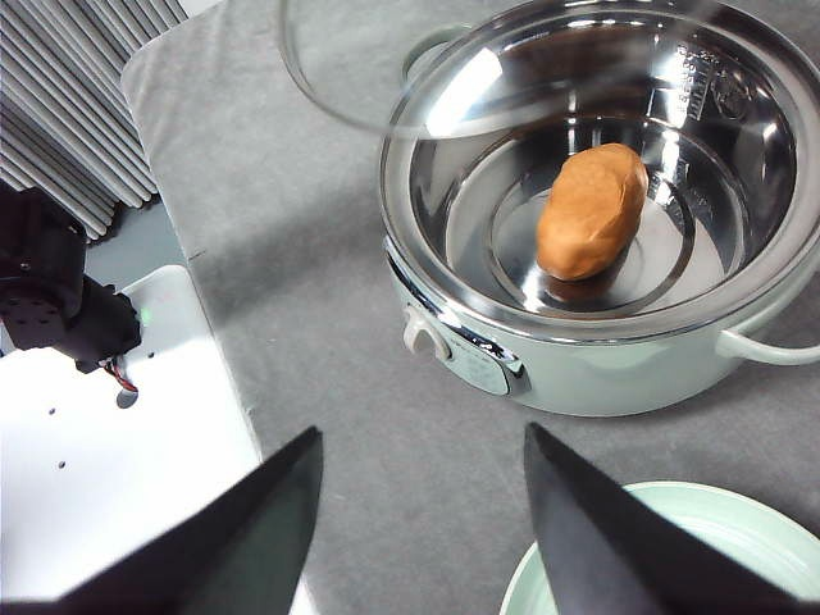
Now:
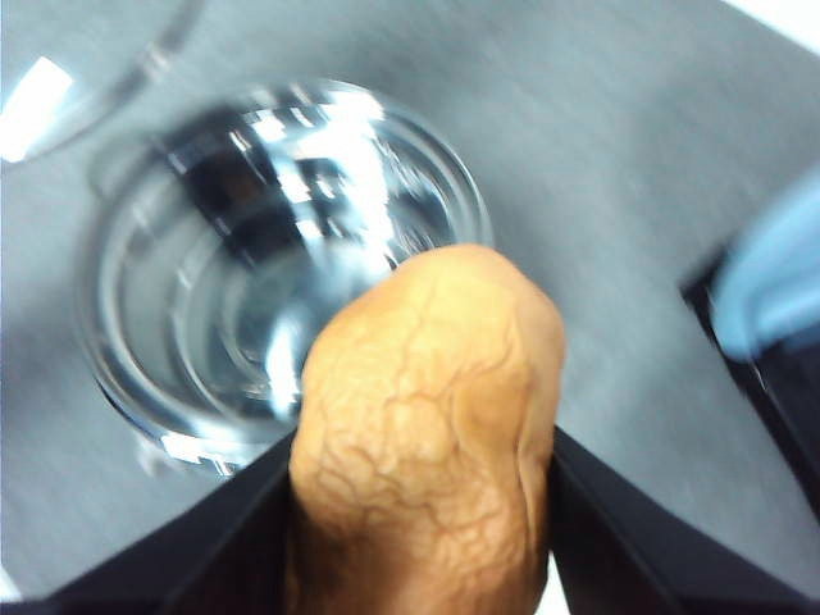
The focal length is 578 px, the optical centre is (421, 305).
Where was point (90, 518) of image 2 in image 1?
[331, 396]
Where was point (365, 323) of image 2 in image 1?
moved
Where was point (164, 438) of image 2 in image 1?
[441, 304]
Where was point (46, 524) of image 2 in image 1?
[293, 393]
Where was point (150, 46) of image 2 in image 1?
out of view
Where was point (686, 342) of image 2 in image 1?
out of view
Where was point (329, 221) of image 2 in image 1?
hidden
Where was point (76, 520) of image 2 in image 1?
[318, 396]
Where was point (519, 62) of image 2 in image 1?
out of view
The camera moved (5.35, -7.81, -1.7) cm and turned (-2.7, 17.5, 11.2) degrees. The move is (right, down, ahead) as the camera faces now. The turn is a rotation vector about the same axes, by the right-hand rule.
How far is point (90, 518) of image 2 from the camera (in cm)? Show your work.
Match in image 1: (331, 396)
Lens distortion: small
Corrected for the turn = (331, 396) rotated by (2.7, -17.5, -11.2) degrees = (157, 411)
Shift in y = 411 − 518 = -107 px
Pixels from centre = 411 − 305 = 106 px
Depth = (focal length × move down − pixels from centre × move ahead) ÷ shift = (578 × (-7.81) − 106 × (-1.7)) ÷ (-107) = (-4514.18 − (-180.2)) ÷ (-107) = -4333.98 ÷ (-107) = 40.5 cm
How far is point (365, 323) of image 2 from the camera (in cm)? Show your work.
Match in image 1: it moved, so can't triangulate
Depth ≈ 10.3 cm
